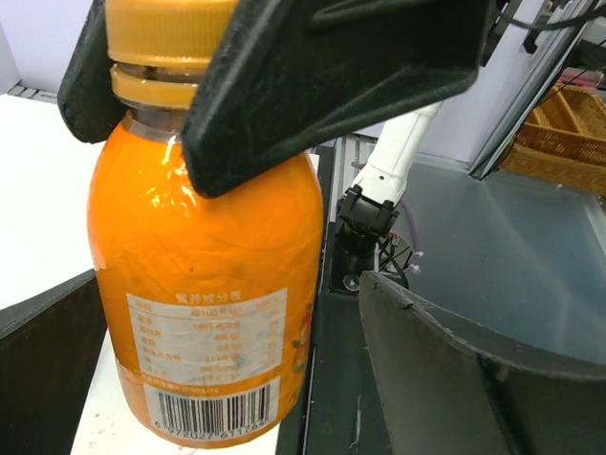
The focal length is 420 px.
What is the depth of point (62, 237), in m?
0.67
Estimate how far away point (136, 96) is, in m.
0.08
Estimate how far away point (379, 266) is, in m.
0.68
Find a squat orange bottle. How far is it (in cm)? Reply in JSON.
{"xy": [207, 261], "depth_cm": 8.7}
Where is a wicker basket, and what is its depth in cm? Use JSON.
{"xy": [576, 151], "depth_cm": 88.6}
